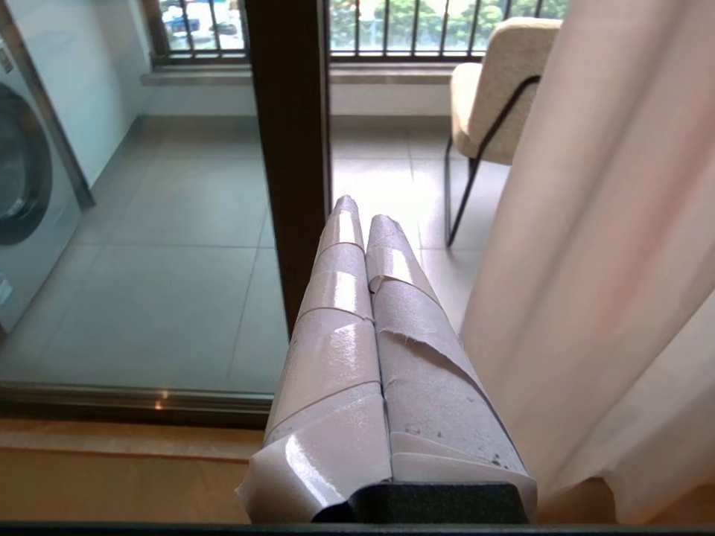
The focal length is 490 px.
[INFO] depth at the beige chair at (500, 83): 1.296 m
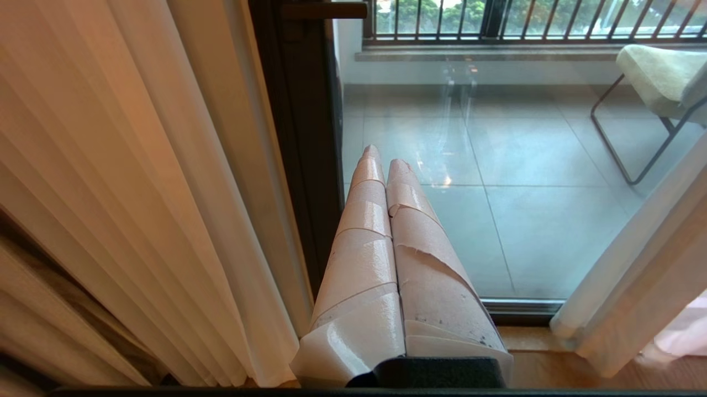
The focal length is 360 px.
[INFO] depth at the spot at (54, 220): 0.528 m
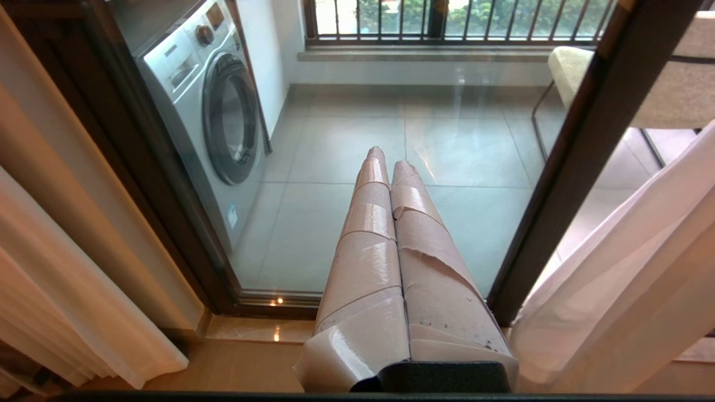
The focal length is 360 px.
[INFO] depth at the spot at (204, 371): 1.156 m
